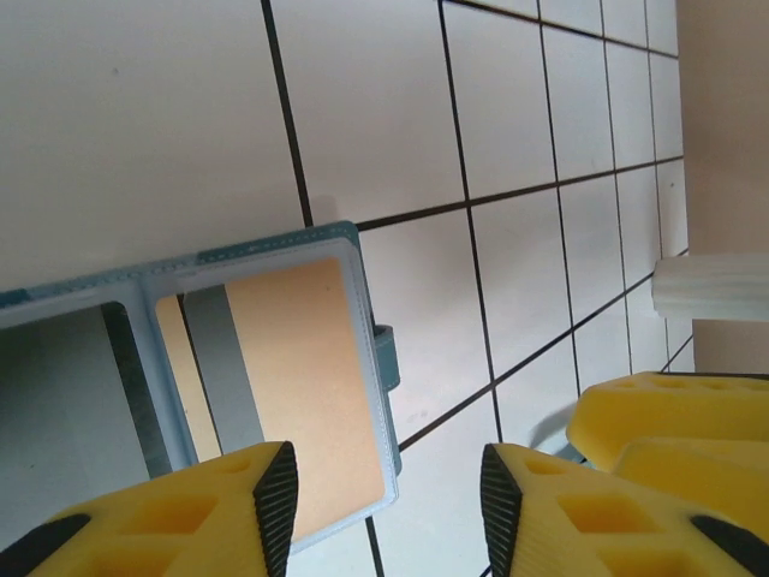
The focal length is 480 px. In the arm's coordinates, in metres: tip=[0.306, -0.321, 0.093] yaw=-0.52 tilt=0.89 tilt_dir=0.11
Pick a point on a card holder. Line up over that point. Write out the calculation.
Card holder: pixel (262, 348)
Where the gripper would land: (236, 411)
Offset right in the picture ~ 0.007 m
Offset up in the picture ~ 0.019 m
Picture right, in the arm's axes = (cos(yaw), sin(yaw)) = (cos(-0.52), sin(-0.52)) = (0.868, -0.497)
Picture up, in the arm's axes = (-sin(yaw), cos(yaw)) = (0.497, 0.868)
Move = offset right * picture right + offset up * picture up = 0.007 * (0.868, -0.497) + 0.019 * (0.497, 0.868) = (0.016, 0.013) m
Target = tip + move = (0.306, -0.321) + (0.016, 0.013) = (0.322, -0.308) m
Distance to move = sqrt(0.016**2 + 0.013**2) = 0.021 m
Already lined up (within 0.02 m)? 0.021 >= 0.02, so no
